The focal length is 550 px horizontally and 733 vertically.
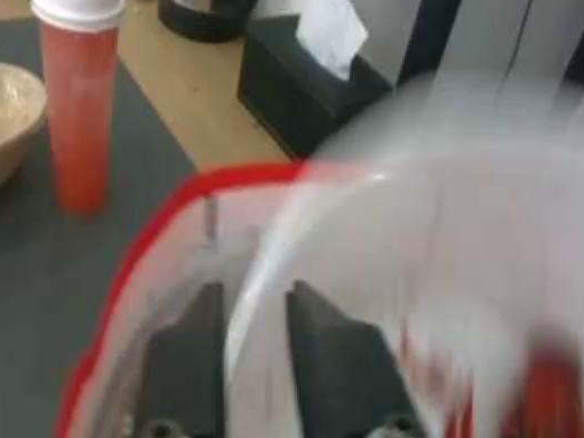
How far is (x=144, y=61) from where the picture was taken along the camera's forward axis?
86.6 cm

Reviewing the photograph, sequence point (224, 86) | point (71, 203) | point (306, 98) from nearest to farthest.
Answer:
point (71, 203), point (306, 98), point (224, 86)

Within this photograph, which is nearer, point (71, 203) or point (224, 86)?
point (71, 203)

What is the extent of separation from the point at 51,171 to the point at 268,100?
0.319m

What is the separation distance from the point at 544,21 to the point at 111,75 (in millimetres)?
925

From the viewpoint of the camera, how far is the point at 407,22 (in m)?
0.955

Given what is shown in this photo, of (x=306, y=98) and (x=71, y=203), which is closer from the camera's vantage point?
(x=71, y=203)

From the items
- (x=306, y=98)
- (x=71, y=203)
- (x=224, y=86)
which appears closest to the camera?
(x=71, y=203)

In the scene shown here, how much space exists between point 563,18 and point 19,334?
3.666ft

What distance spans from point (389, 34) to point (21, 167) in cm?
61.1

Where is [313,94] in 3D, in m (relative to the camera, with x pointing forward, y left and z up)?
(0.736, -0.025, 0.121)

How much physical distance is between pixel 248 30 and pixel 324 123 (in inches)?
6.75

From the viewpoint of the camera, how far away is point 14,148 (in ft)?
1.842

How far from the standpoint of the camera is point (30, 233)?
0.565 m

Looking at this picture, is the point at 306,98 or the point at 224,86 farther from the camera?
the point at 224,86

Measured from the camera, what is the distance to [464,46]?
1097mm

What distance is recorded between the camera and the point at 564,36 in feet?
3.962

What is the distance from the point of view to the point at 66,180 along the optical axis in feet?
1.891

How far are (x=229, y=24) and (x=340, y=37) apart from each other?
274 mm

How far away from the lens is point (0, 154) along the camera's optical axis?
53.2cm

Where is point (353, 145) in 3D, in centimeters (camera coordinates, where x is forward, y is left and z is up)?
(75.2, -7.9, 7.2)

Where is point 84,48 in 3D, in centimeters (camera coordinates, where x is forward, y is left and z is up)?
(50.5, 19.8, 12.2)

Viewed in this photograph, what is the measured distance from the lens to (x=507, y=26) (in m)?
1.128
